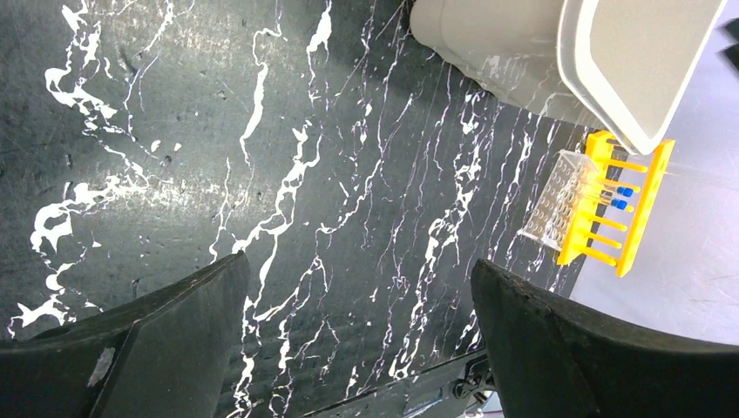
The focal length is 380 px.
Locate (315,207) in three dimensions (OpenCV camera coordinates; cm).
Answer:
(-3.7, -0.4, 29.7)

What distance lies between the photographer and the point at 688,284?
67.4 cm

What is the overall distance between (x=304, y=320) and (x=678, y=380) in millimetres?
306

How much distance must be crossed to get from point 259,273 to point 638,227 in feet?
1.99

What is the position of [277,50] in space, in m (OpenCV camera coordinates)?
(-0.054, -0.102, 0.236)

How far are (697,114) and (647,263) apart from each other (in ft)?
0.93

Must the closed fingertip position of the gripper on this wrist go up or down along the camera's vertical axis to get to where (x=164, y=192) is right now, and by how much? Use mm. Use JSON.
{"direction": "up", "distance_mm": 30}

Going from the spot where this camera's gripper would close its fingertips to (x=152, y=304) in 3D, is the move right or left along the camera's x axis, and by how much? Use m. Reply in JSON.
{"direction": "left", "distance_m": 0.049}

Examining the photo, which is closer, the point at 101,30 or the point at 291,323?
the point at 101,30

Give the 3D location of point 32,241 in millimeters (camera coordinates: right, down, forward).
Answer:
(-170, 15, 192)

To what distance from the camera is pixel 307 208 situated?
29.3 cm

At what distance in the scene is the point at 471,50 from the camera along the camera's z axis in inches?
10.02

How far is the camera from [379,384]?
1.466 ft

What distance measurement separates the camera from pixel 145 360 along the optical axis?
0.08m

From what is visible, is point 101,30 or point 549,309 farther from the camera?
point 101,30

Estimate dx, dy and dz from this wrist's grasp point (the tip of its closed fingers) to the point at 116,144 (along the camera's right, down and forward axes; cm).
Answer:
(-12.9, -5.4, 5.0)

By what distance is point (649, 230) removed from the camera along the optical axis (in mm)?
715

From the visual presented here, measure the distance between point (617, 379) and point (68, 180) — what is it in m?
0.24

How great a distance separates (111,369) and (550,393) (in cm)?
9.1

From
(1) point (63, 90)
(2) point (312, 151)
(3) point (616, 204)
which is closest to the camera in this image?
(1) point (63, 90)

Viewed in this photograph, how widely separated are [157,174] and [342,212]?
14.5 centimetres

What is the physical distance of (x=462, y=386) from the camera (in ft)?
1.94

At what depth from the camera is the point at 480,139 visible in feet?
1.32

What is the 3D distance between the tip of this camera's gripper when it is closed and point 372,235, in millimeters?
200

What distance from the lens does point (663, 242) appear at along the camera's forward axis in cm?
69.9

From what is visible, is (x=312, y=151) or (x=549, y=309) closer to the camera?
(x=549, y=309)

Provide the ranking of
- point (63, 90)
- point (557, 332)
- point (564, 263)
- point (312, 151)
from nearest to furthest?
point (557, 332), point (63, 90), point (312, 151), point (564, 263)
